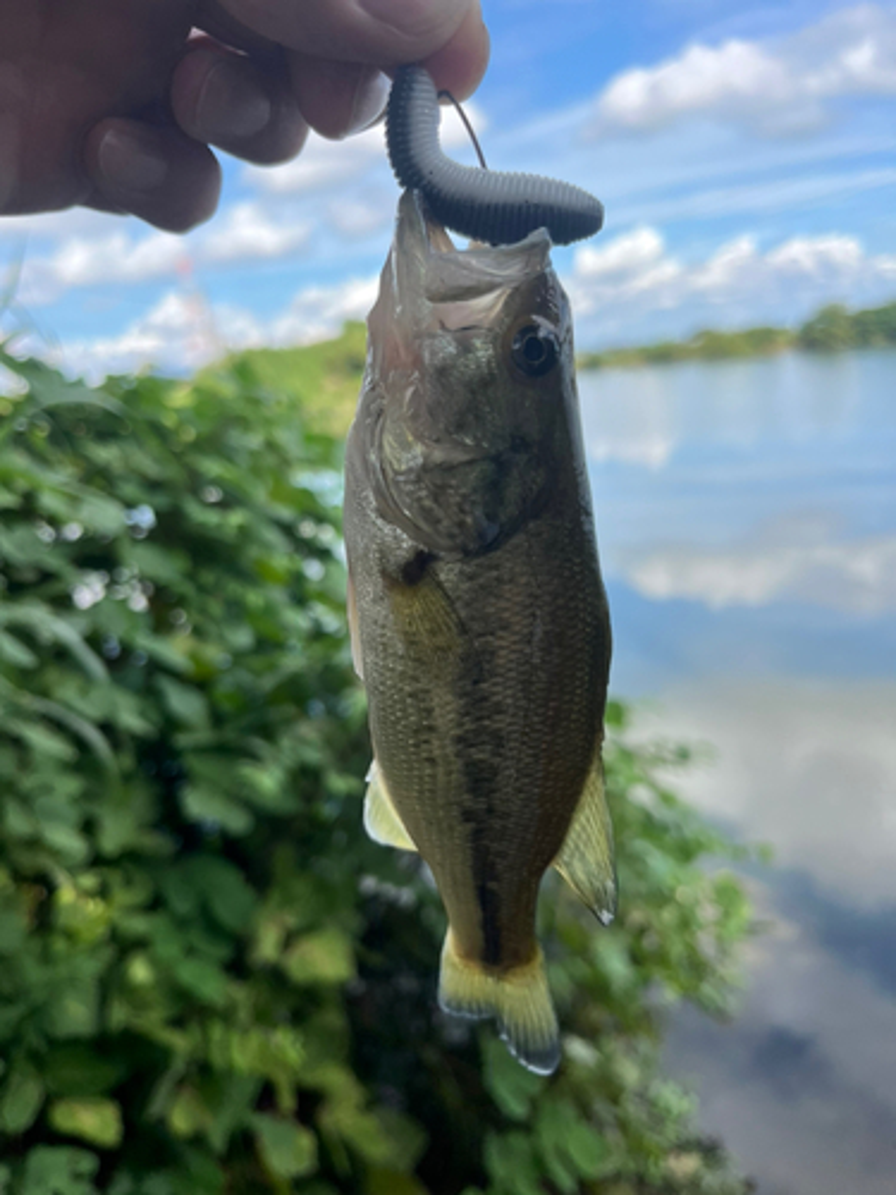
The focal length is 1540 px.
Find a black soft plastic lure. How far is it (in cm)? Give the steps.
Pixel: (471, 185)
Edges: (388, 120), (579, 240)
Apparent size = √((579 - 388)² + (240 - 120)²) = 226 px
Physical size ≈ 4.1 cm
Distance from the camera = focal length · physical size / apparent size = 1540 · 4.1 / 226 = 27.9 cm
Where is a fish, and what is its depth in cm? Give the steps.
Pixel: (481, 608)
Edges: (416, 192), (531, 1067)
Apparent size = √((531 - 416)² + (1067 - 192)²) = 883 px
Physical size ≈ 17.5 cm
Distance from the camera = focal length · physical size / apparent size = 1540 · 17.5 / 883 = 30.5 cm
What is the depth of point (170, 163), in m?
0.404
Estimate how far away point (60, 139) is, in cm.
41.4
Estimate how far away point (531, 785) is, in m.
0.306
